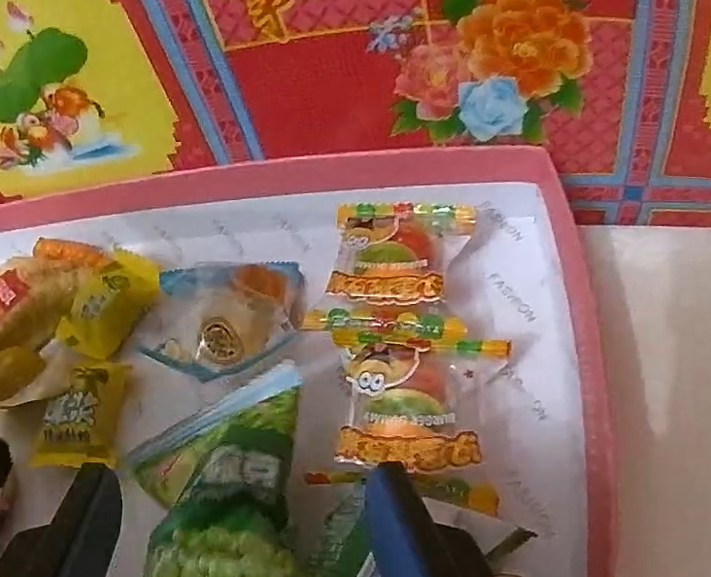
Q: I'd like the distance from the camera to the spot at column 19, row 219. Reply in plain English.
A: Estimated at 23.8 centimetres.
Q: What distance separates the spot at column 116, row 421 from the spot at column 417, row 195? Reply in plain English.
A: ~13.4 centimetres
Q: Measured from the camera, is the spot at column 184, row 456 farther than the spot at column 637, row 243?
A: No
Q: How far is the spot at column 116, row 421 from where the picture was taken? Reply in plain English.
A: Depth: 18.7 centimetres.
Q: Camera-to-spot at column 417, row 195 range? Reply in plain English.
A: About 21.7 centimetres from the camera.
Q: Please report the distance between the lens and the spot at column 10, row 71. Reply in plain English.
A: It's about 18.1 centimetres away.
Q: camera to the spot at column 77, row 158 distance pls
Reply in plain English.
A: It's roughly 21.7 centimetres from the lens.
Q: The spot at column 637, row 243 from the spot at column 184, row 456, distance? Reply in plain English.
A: My estimate is 17.6 centimetres.
